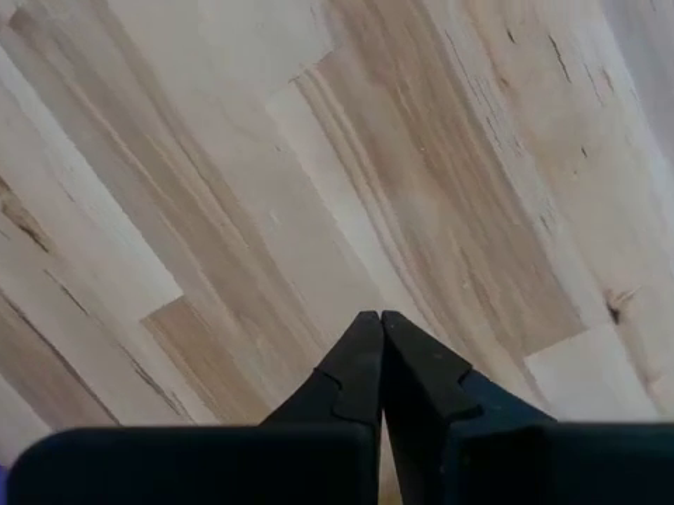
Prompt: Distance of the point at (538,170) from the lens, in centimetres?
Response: approximately 19.6 centimetres

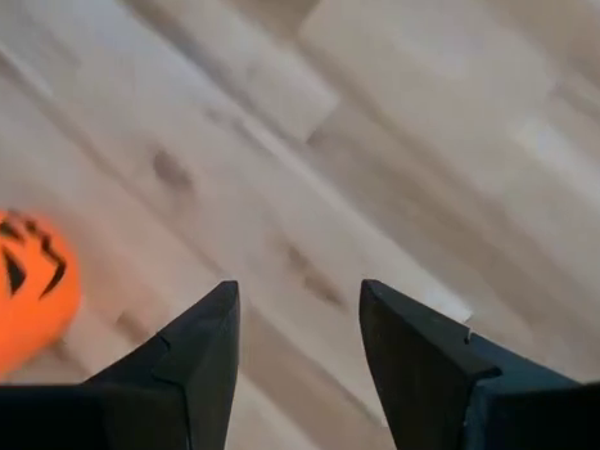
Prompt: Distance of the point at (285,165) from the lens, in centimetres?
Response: approximately 26.6 centimetres

